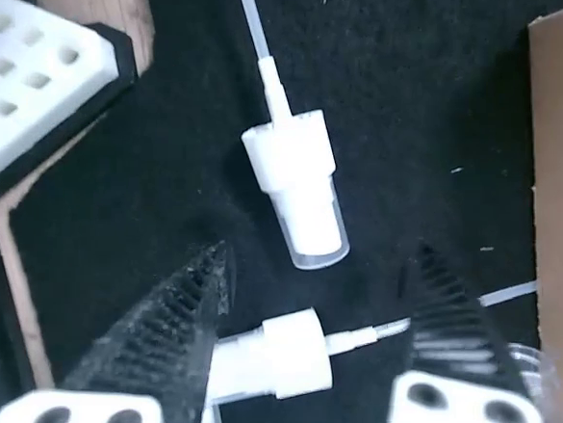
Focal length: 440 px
Q: How far into the scene is the box wall near (559, 167), counting from the camera?
A: 12.6 cm
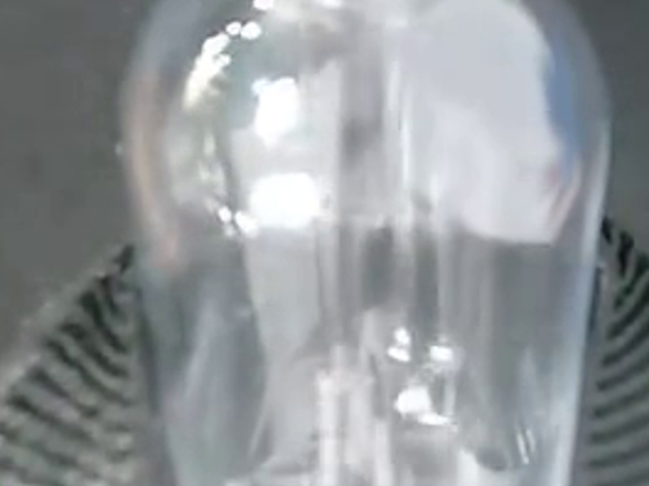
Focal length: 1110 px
Q: How far into the scene is point (111, 177), counting from the camera?
A: 21.1 cm
